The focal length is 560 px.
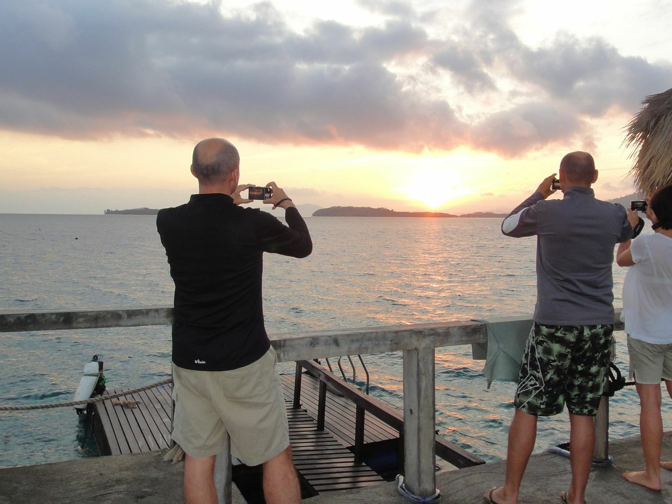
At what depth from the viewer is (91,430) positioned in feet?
41.7

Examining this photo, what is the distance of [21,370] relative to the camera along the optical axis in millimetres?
18859

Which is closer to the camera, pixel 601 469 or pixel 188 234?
pixel 188 234

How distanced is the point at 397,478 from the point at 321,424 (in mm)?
4779

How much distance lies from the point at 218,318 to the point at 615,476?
295cm

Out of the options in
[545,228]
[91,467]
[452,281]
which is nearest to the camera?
[545,228]

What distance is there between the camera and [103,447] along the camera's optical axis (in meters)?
8.77

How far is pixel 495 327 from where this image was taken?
134 inches

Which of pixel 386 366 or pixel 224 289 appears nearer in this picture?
pixel 224 289

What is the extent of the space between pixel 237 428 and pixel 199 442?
8.3 inches

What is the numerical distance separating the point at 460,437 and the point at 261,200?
34.3 feet

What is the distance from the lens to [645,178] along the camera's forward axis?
4.84 meters

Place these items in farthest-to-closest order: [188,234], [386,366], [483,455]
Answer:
[386,366], [483,455], [188,234]

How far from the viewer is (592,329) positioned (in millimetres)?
3031

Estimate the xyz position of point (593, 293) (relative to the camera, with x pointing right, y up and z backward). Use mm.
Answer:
(1408, -230, -3006)

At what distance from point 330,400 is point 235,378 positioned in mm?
6983

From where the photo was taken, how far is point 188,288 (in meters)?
2.55

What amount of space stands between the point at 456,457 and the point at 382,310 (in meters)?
24.0

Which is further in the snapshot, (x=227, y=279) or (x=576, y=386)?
(x=576, y=386)

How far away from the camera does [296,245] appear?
256 cm

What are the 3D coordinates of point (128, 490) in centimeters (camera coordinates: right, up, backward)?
(-125, -144, -351)

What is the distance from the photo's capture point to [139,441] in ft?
26.1

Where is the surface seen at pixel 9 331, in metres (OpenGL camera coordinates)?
(-1.69, -0.41, -3.03)
